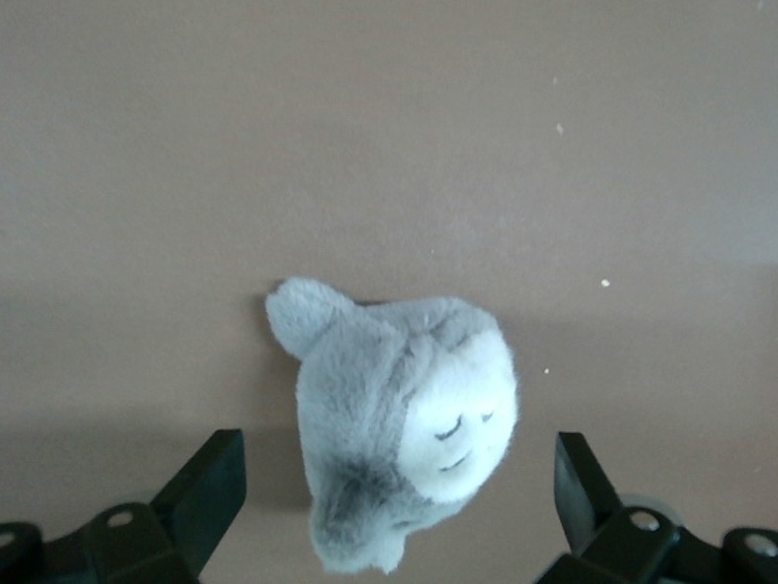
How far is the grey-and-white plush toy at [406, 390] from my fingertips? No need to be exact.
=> about 2 centimetres
